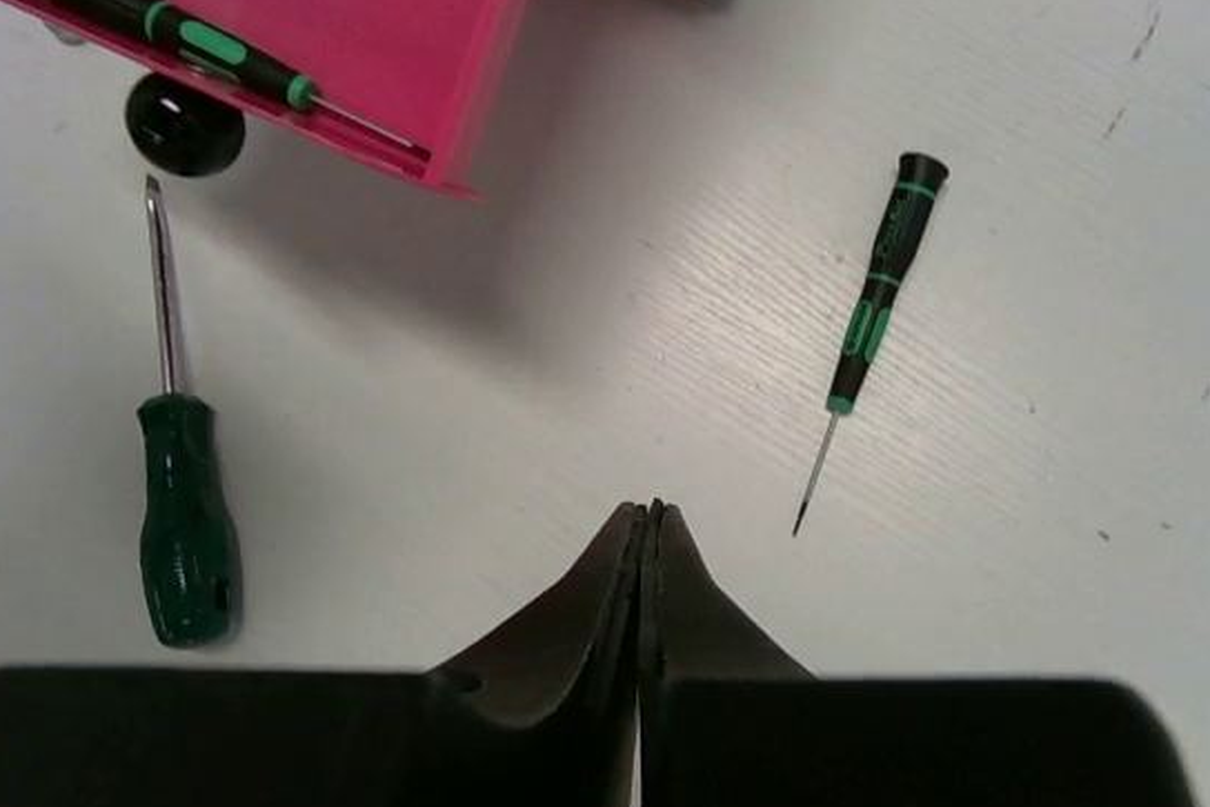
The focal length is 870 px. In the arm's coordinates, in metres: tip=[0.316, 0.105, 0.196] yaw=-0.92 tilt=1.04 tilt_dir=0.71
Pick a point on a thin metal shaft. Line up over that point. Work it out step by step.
Thin metal shaft: pixel (835, 414)
Where the gripper would land: (718, 543)
Error right in the picture ≈ 0.044 m
Error up in the picture ≈ 0.048 m
Picture right, in the arm's axes = (cos(yaw), sin(yaw)) = (cos(-0.92), sin(-0.92)) = (0.606, -0.796)
Picture up, in the arm's axes = (-sin(yaw), cos(yaw)) = (0.796, 0.606)
Move = error right × picture right + error up × picture up = 0.044 × (0.606, -0.796) + 0.048 × (0.796, 0.606) = (0.065, -0.006) m
Goal = tip + move = (0.316, 0.105) + (0.065, -0.006) = (0.381, 0.099) m
Distance to move = √(0.065² + (-0.006)²) = 0.065 m
Lined up before moving (within 0.02 m)? 0.065 ≥ 0.02, so no
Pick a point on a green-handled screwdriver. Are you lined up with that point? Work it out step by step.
Green-handled screwdriver: pixel (919, 174)
Where the gripper would land: (718, 543)
Error right in the picture ≈ 0.075 m
Error up in the picture ≈ 0.134 m
Picture right, in the arm's axes = (cos(yaw), sin(yaw)) = (cos(-0.92), sin(-0.92)) = (0.606, -0.796)
Picture up, in the arm's axes = (-sin(yaw), cos(yaw)) = (0.796, 0.606)
Move = error right × picture right + error up × picture up = 0.075 × (0.606, -0.796) + 0.134 × (0.796, 0.606) = (0.152, 0.022) m
Goal = tip + move = (0.316, 0.105) + (0.152, 0.022) = (0.468, 0.127) m
Distance to move = √(0.152² + 0.022²) = 0.154 m
Lined up (within 0.02 m)? 0.154 ≥ 0.02, so no
